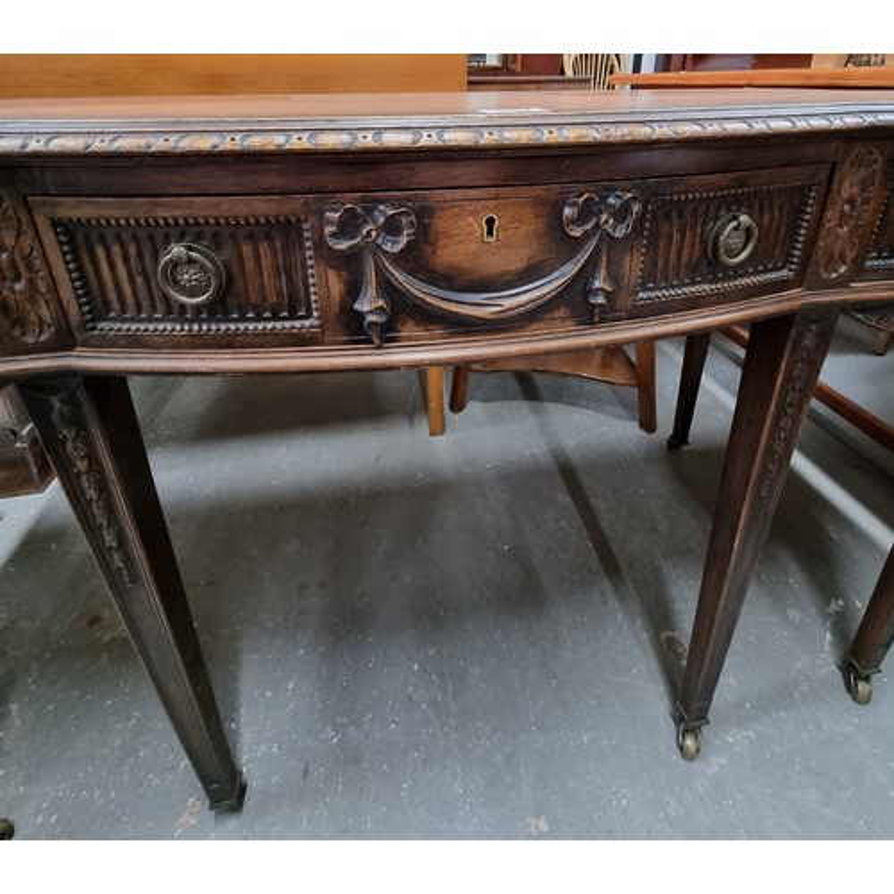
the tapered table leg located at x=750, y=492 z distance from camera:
31.7 in
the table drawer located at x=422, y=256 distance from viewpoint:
22.3 in
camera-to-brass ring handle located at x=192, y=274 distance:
21.8 in
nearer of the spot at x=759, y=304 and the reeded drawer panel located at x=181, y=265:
The reeded drawer panel located at x=181, y=265
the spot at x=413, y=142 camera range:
20.0 in
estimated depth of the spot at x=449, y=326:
23.5 in
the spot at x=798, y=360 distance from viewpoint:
28.9 in
